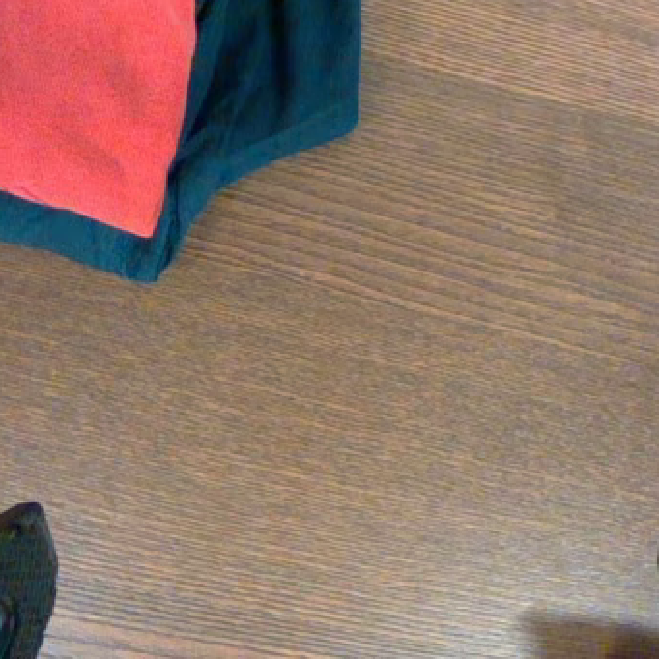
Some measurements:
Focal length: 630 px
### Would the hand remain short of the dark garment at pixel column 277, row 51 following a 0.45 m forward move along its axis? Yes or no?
No.

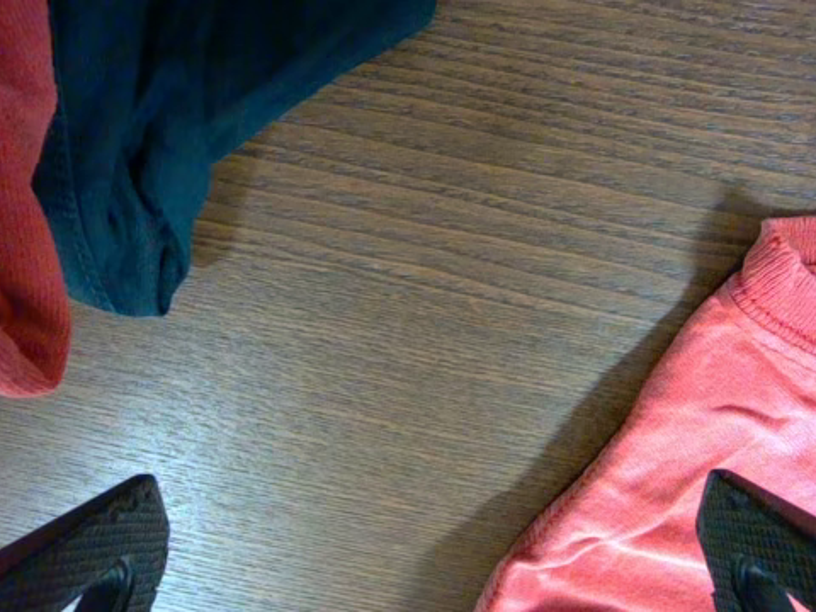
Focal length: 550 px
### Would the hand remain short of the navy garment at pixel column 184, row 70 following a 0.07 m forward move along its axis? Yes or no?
No.

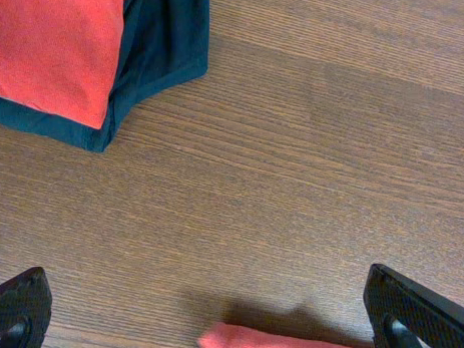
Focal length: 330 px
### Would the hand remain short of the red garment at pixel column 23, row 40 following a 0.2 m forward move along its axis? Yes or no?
No.

